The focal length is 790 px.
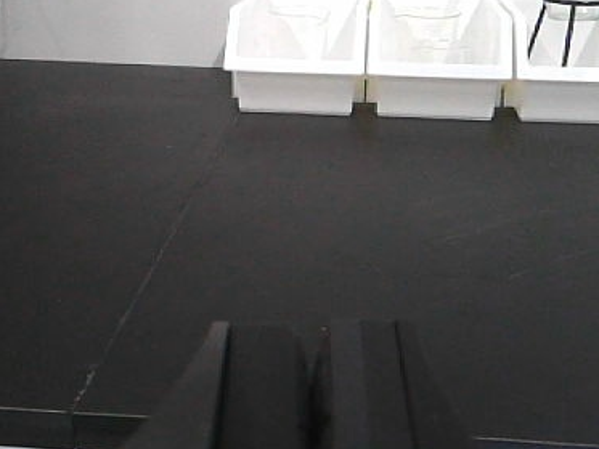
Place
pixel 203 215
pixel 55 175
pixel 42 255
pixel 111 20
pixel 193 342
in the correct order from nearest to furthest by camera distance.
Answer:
pixel 193 342, pixel 42 255, pixel 203 215, pixel 55 175, pixel 111 20

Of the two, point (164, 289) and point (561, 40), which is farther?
point (561, 40)

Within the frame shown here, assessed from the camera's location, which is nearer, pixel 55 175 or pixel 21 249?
pixel 21 249

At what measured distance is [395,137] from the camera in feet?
2.67

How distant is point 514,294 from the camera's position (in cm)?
52.7

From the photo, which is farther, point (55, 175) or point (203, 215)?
point (55, 175)

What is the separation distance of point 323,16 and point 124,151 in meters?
0.30

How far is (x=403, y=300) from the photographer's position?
519 millimetres

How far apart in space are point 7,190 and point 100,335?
9.85 inches

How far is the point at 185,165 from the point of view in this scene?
0.73 meters

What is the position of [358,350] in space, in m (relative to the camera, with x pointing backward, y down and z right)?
(-0.104, 0.016, 0.008)

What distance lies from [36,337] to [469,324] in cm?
26.1

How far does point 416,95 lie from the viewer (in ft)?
2.83

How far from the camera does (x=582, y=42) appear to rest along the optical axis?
0.89 meters

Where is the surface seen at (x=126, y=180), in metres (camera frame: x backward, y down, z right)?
(-0.699, -0.039, -0.151)

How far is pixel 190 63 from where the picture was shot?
1086 millimetres

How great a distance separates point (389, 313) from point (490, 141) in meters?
0.36

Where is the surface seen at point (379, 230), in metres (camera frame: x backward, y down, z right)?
(-0.612, 0.004, 0.062)

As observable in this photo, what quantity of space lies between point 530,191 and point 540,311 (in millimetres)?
203

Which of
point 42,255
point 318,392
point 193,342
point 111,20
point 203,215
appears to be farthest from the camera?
point 111,20

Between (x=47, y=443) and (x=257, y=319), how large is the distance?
0.449 ft

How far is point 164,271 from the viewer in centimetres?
55.0

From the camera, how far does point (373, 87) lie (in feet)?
2.89
